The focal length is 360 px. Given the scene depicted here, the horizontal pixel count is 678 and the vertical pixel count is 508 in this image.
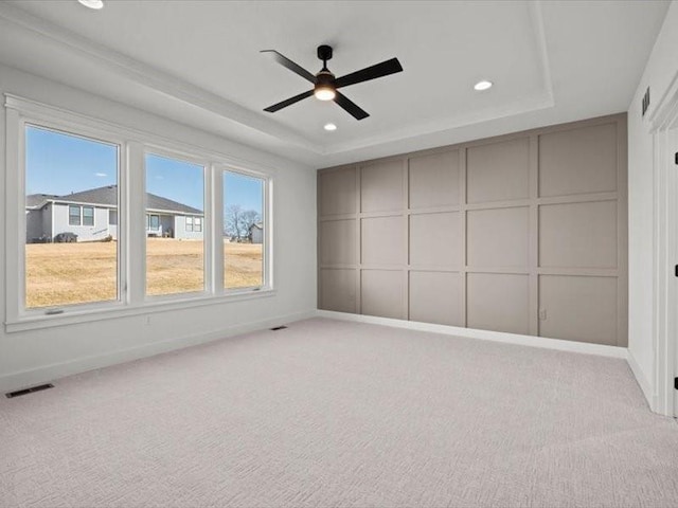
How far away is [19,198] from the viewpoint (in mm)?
3168

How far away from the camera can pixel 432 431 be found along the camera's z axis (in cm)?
237

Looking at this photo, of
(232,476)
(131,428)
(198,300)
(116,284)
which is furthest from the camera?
(198,300)

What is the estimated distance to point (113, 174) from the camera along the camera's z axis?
12.9 ft

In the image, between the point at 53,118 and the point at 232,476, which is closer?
the point at 232,476

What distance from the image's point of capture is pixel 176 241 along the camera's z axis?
14.9 ft

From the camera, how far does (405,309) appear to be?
564cm

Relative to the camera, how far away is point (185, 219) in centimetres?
465

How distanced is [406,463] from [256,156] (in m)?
4.66

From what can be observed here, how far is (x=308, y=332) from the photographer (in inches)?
208

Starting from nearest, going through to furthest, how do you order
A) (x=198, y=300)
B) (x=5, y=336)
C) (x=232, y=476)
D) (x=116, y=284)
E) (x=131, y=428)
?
1. (x=232, y=476)
2. (x=131, y=428)
3. (x=5, y=336)
4. (x=116, y=284)
5. (x=198, y=300)

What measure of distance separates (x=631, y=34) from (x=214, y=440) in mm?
4043

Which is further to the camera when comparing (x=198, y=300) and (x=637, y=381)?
(x=198, y=300)

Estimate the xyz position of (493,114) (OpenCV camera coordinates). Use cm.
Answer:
(183, -166, 423)

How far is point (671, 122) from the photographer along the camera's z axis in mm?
2502

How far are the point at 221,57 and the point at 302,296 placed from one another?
13.4ft

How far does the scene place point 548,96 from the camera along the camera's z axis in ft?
12.4

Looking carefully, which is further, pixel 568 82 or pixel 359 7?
pixel 568 82

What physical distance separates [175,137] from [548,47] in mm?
3968

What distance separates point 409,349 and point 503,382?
1.28 m

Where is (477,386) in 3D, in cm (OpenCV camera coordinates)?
(123, 118, 316)

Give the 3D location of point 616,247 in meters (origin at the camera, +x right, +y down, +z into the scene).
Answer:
(3.17, -0.08, 4.07)

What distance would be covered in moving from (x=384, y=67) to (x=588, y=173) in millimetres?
3072
